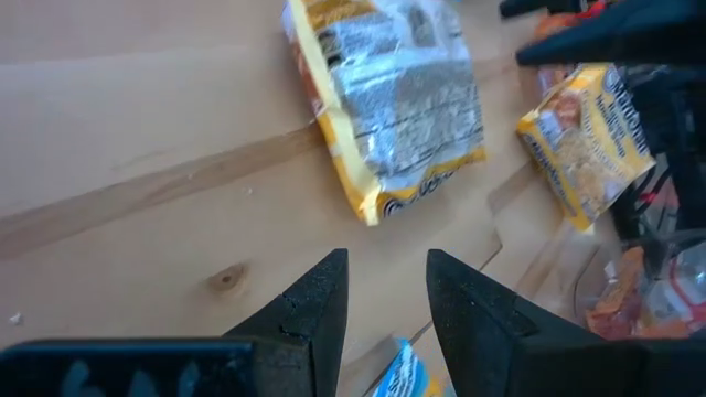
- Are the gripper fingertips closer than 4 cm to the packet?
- No
